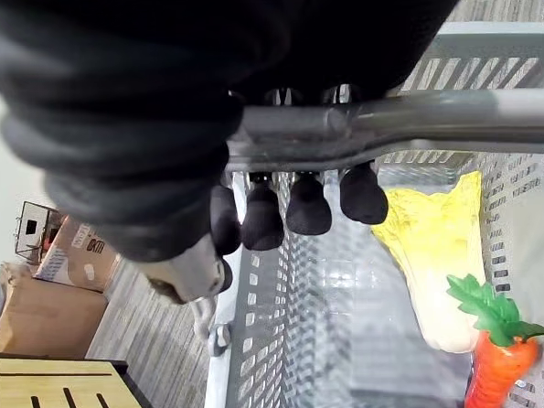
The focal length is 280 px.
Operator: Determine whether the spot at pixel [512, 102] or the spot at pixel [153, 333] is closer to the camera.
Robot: The spot at pixel [512, 102].
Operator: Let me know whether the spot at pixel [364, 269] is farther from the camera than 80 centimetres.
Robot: No.
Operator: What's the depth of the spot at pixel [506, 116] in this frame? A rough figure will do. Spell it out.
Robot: Eight centimetres.
